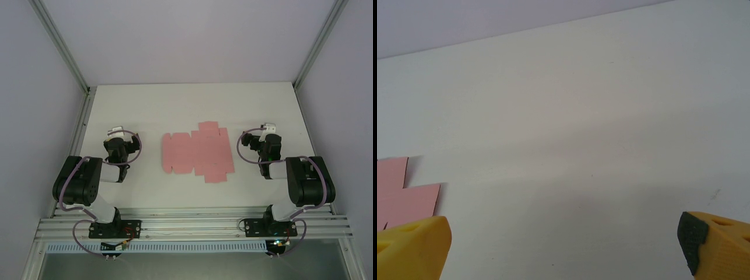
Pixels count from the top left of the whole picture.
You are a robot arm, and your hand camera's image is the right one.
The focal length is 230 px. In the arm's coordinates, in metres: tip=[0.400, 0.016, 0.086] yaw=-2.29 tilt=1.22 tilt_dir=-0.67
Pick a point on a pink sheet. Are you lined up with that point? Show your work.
Pink sheet: at (400, 192)
Going straight down, the gripper lands at: (582, 271)
Gap right in the picture ≈ -0.168 m
Gap up in the picture ≈ 0.071 m
Picture right, in the arm's axes = (cos(yaw), sin(yaw)) = (cos(-2.29), sin(-2.29)) = (-0.659, -0.752)
Picture up, in the arm's axes = (-sin(yaw), cos(yaw)) = (0.752, -0.659)
Move = gap right · picture right + gap up · picture up = -0.168 · (-0.659, -0.752) + 0.071 · (0.752, -0.659) = (0.164, 0.080) m
Target = tip + move = (0.400, 0.016) + (0.164, 0.080) = (0.564, 0.096) m
Distance to move = √(0.164² + 0.080²) = 0.182 m
Lined up (within 0.02 m)? 0.182 ≥ 0.02, so no
